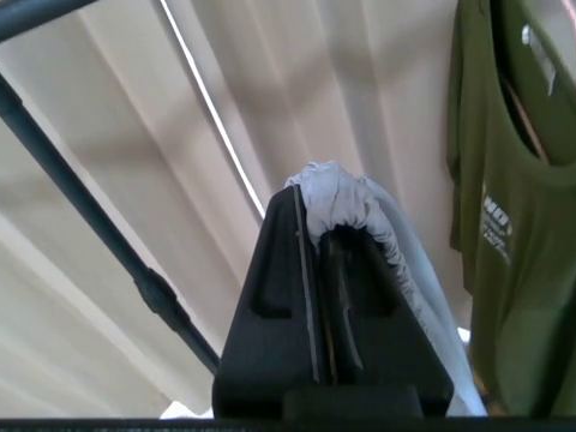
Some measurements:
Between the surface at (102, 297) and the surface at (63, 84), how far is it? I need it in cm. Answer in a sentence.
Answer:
The surface at (63, 84) and the surface at (102, 297) are 45.3 centimetres apart.
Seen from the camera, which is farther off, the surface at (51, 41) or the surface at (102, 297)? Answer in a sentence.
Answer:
Of the surface at (51, 41) and the surface at (102, 297), the one with the larger depth is the surface at (102, 297).
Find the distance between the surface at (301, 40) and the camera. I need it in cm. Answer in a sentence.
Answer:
From the lens, the surface at (301, 40) is about 50.4 centimetres away.
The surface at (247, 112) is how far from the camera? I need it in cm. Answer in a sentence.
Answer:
Measured from the camera, the surface at (247, 112) is 56.6 centimetres away.
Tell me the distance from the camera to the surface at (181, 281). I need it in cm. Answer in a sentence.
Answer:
The z-distance from the camera to the surface at (181, 281) is 77.0 centimetres.
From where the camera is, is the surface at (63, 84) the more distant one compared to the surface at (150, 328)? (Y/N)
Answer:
N.
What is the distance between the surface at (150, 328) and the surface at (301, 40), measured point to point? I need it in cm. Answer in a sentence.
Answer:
The distance from the surface at (150, 328) to the surface at (301, 40) is 70.2 centimetres.
